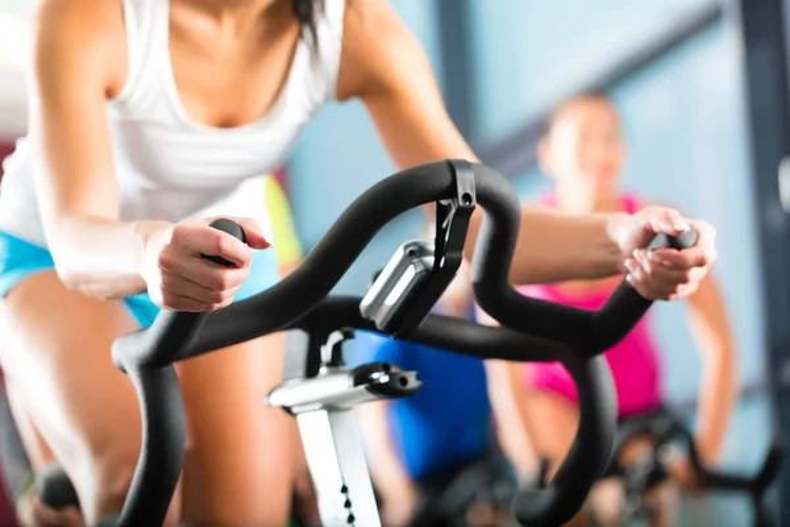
- Between the black foam grip seen at x=167, y=326 and the spot at pixel x=159, y=161, what's closest to the camera?
- The black foam grip seen at x=167, y=326
- What depth does the camera see the handlebar grip seen at x=631, y=299 at?
- About 1.74 metres
- From the camera, how far is the pink tank top seen at x=619, y=357?
- About 2.91 metres
